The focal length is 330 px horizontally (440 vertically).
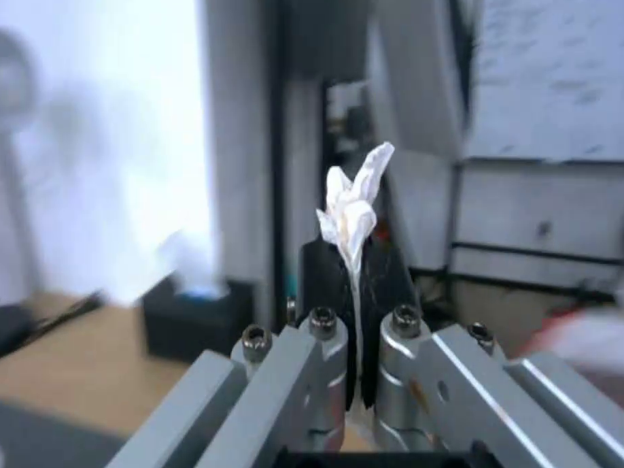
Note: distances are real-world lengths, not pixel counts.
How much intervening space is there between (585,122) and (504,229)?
0.80 m

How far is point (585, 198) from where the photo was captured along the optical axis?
258.4 cm

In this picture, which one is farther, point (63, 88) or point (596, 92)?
point (596, 92)

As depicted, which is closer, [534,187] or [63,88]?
[63,88]

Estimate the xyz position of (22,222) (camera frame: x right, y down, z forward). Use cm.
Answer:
(-71.9, -2.2, 81.4)

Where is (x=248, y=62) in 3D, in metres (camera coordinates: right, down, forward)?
(-0.145, -0.294, 0.754)

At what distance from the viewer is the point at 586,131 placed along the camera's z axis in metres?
2.35

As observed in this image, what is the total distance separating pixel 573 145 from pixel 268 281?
8.514ft

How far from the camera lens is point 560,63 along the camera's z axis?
7.582ft

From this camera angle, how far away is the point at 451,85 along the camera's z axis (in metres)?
1.35

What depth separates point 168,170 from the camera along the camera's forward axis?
687mm

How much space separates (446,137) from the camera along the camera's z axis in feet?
5.10

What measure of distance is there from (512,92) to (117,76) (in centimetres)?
262.2

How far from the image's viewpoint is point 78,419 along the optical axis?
0.54m

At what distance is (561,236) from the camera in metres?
2.69

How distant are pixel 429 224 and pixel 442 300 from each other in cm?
82.7

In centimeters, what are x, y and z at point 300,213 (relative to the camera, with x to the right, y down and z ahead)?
(-4.2, -5.6, 123.6)

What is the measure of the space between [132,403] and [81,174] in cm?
43.2

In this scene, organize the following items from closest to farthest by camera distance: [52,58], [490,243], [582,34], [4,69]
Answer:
[4,69]
[52,58]
[582,34]
[490,243]

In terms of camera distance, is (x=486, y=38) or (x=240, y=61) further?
(x=486, y=38)

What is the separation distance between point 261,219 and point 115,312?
0.39 metres

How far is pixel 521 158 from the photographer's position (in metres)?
2.48

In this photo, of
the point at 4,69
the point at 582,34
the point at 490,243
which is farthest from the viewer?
the point at 490,243
